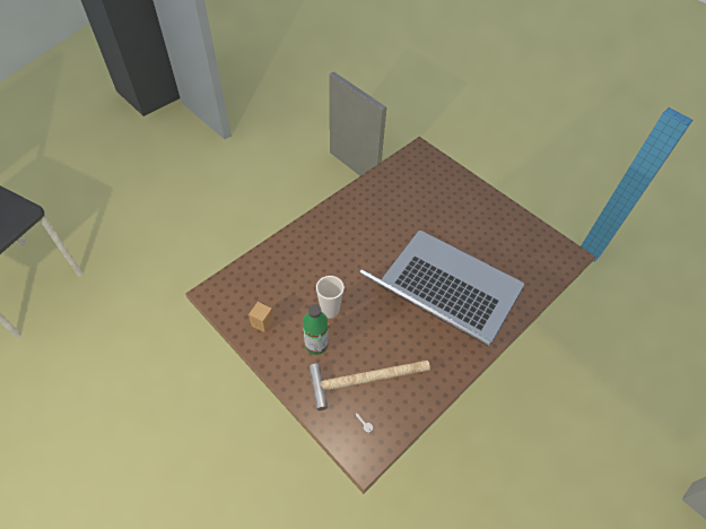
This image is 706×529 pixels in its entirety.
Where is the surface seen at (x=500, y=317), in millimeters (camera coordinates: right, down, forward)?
(392, 139, 1426)

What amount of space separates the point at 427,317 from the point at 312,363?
0.331 m

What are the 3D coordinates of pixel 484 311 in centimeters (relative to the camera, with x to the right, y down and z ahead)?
(34.9, 12.5, 143.4)

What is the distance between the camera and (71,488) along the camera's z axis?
2.038 metres

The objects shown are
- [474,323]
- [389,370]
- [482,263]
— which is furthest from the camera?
[482,263]

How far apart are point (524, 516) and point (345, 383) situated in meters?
1.194

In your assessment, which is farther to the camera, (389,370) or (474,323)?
(474,323)

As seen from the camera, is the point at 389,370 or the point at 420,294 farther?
the point at 420,294

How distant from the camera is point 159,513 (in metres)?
1.997

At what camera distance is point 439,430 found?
7.257ft

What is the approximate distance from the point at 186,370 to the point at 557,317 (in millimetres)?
1711

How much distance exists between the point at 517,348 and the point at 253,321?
148.1 cm

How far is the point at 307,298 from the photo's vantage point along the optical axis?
1.455m

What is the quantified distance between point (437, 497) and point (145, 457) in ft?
3.779

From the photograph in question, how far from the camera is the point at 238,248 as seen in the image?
8.927 ft

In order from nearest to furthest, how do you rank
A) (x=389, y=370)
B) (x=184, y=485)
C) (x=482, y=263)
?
1. (x=389, y=370)
2. (x=482, y=263)
3. (x=184, y=485)

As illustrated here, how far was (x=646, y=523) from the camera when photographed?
2.029 metres

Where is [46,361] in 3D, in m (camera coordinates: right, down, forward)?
(-1.332, 0.421, 2.335)

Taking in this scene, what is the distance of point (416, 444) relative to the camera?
2.174 metres

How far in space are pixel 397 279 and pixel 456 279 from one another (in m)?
0.166

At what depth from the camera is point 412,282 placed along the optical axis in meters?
1.482

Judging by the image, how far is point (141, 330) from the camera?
2.435 meters
